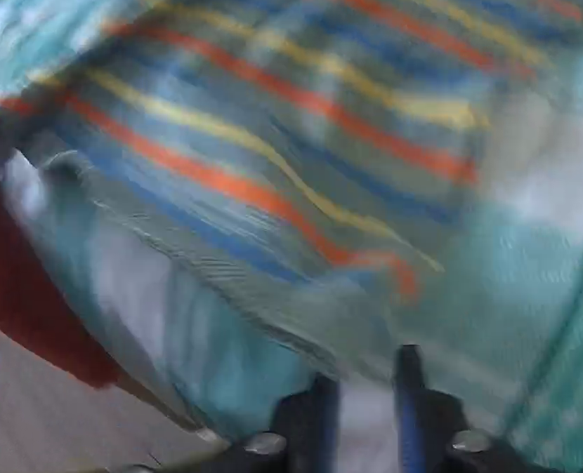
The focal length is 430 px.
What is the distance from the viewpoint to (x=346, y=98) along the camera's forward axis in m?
0.22

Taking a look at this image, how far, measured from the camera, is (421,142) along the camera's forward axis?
0.673 feet

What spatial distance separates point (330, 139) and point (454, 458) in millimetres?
172

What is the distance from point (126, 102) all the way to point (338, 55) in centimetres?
13.9

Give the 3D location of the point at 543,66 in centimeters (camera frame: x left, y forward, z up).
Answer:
(-14.3, 20.9, 10.3)

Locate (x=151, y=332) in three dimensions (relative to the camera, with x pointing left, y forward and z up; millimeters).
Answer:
(79, 229, -52)

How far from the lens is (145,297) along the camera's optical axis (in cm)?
23.1

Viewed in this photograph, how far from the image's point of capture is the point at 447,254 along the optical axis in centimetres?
18.6

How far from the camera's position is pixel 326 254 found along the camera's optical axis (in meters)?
0.19

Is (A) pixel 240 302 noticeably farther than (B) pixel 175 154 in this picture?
No

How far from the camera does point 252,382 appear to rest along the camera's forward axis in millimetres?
200

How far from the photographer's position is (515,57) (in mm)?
211

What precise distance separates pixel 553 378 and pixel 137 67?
30.7cm

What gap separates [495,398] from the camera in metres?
0.16

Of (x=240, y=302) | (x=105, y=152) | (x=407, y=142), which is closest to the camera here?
(x=240, y=302)

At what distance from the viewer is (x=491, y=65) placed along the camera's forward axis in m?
0.21

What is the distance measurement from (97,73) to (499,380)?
318 millimetres

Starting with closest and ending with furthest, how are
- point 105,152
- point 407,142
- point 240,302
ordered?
1. point 240,302
2. point 407,142
3. point 105,152

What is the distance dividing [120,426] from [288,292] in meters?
0.92

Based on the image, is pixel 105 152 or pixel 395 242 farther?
pixel 105 152

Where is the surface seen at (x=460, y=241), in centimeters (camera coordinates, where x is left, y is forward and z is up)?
(-7.6, 18.6, -0.2)

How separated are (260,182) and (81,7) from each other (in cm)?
31.9
